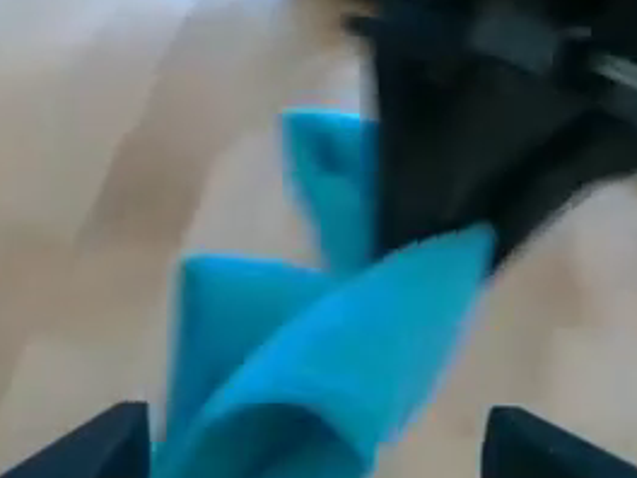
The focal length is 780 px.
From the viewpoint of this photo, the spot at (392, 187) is 0.193 metres away.
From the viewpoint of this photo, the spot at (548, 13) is 0.168 metres away.
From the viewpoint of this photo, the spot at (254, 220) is 0.416 metres away.
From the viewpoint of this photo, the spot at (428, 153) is 0.187 metres away.
